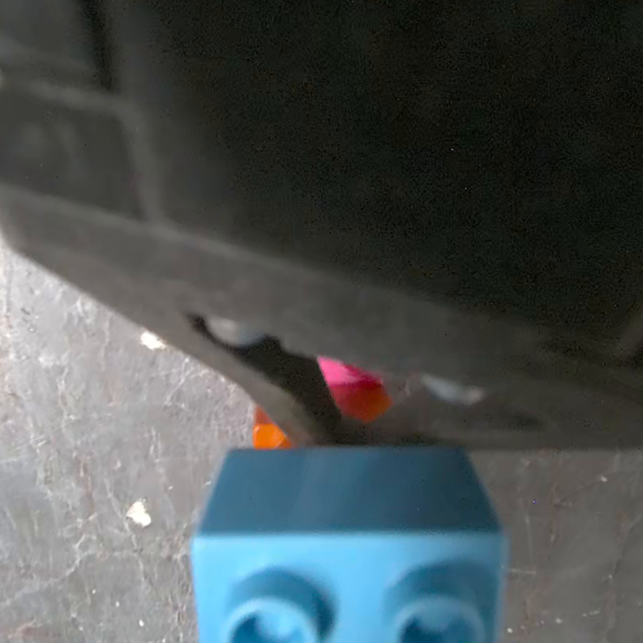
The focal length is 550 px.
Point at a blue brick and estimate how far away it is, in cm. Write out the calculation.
Location: (345, 545)
Edge pixels: (199, 635), (498, 624)
Apparent size = √((498 − 199)² + (635 − 624)²) = 299 px
Physical size ≈ 3.3 cm
Distance from the camera = focal length × physical size / apparent size = 550 × 3.3 / 299 = 6.1 cm
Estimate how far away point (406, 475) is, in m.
0.07
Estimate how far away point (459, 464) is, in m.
0.07
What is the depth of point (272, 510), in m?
0.06
